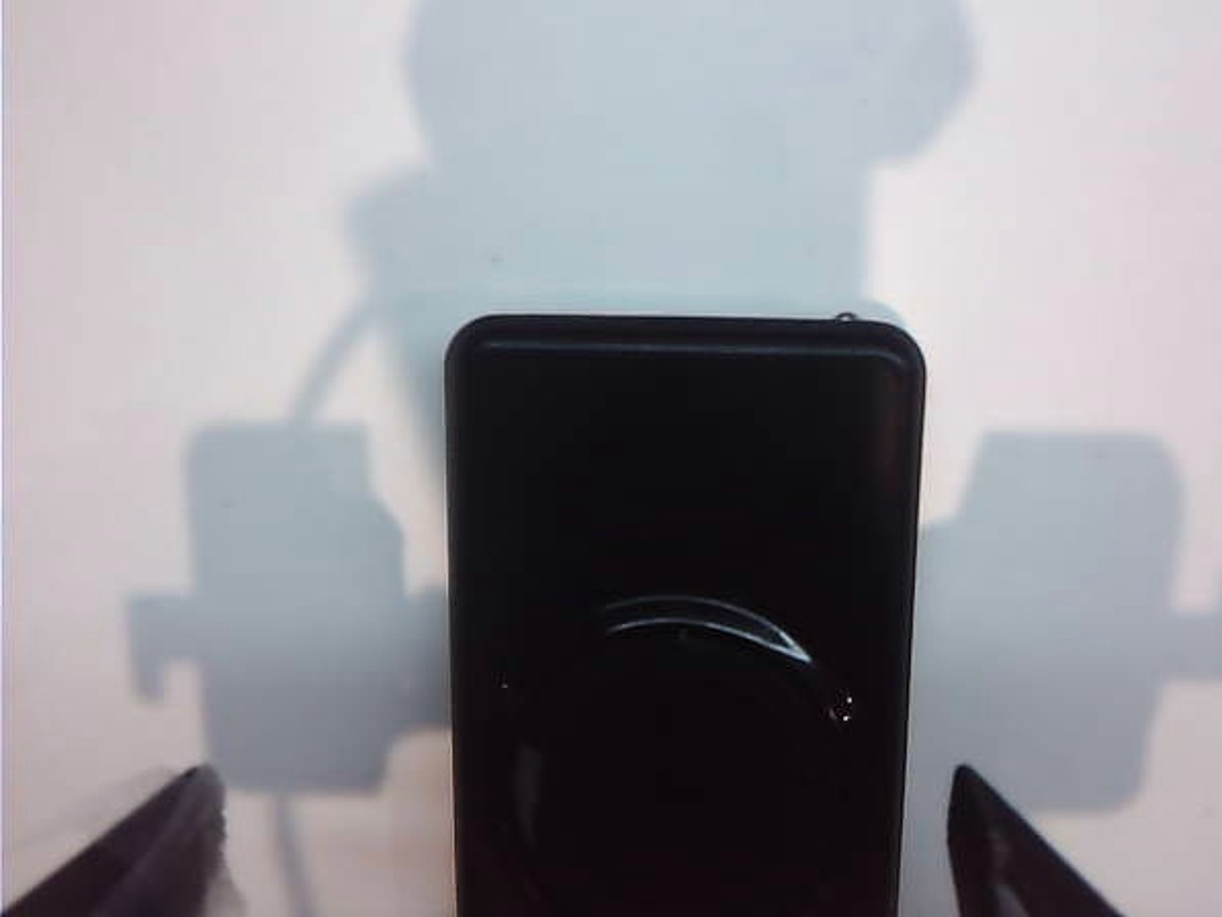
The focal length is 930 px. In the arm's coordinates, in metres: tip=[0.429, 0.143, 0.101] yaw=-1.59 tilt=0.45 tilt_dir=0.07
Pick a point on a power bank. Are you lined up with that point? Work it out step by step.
Power bank: at (684, 610)
Spot straight below the gripper: (621, 650)
Offset right in the image ~ 0.010 m
Offset up in the image ~ 0.006 m
Image right, in the arm's axes = (cos(yaw), sin(yaw)) = (cos(-1.59), sin(-1.59)) = (-0.019, -1.000)
Image up, in the arm's axes = (-sin(yaw), cos(yaw)) = (1.000, -0.019)
Move = offset right * image right + offset up * image up = 0.010 * (-0.019, -1.000) + 0.006 * (1.000, -0.019) = (0.006, -0.010) m
New position = tip + move = (0.429, 0.143) + (0.006, -0.010) = (0.435, 0.133) m
Length of the move = sqrt(0.006**2 + (-0.010)**2) = 0.012 m
Lined up (within 0.02 m)? 0.012 < 0.02, so yes
